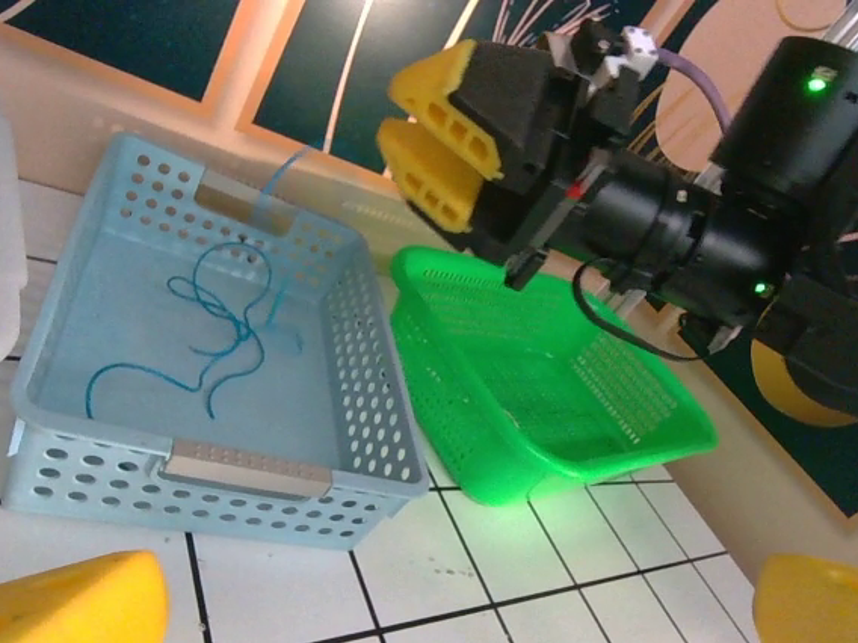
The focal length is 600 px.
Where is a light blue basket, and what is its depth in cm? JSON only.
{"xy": [175, 471], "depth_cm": 27.0}
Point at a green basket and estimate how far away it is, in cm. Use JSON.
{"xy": [535, 406], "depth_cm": 66.4}
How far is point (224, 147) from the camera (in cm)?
51.1
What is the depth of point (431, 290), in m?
0.584
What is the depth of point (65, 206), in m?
0.466
